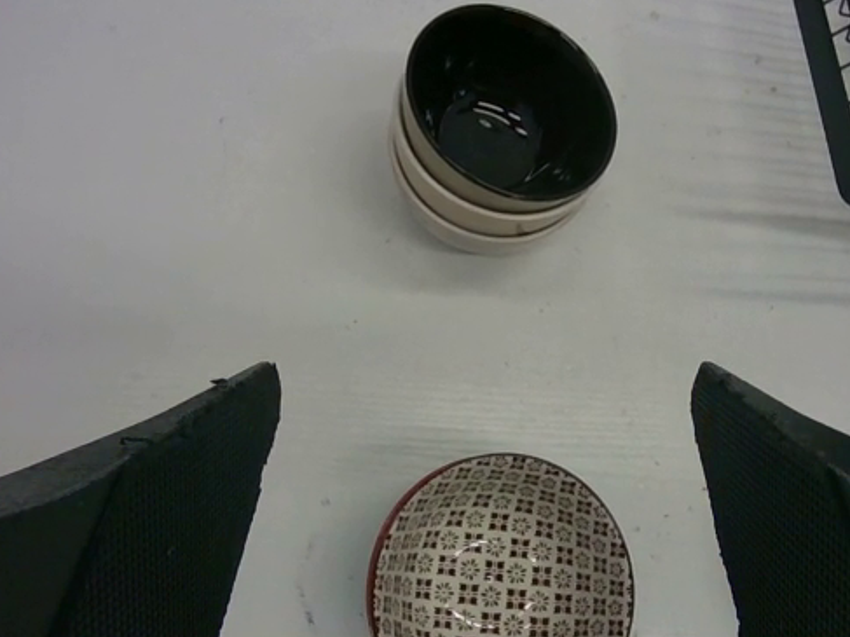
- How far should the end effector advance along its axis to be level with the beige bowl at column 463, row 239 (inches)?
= 7.4
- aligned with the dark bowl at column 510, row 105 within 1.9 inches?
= No.
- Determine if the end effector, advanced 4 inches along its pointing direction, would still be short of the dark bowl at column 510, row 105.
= Yes.
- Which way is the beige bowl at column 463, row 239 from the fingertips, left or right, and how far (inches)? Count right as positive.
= -0.7
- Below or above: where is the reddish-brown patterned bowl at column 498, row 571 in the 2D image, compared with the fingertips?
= Below.
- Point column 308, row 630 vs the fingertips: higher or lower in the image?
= Lower.
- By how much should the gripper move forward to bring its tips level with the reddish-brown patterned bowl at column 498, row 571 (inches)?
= 1.8
